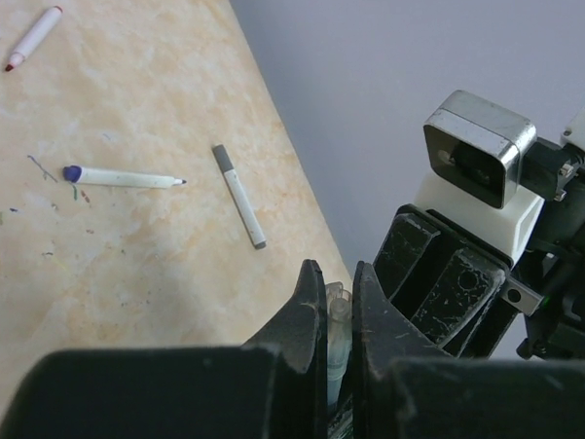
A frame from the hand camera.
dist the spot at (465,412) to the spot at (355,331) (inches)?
2.3 inches.
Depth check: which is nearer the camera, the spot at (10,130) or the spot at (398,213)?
The spot at (398,213).
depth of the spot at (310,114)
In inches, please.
27.4 inches.
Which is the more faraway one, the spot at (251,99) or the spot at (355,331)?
The spot at (251,99).
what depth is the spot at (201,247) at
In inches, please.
16.0 inches.
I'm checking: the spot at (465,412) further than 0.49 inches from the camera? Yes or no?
Yes.
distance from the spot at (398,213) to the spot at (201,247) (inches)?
9.7 inches.
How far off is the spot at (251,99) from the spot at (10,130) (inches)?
12.9 inches.
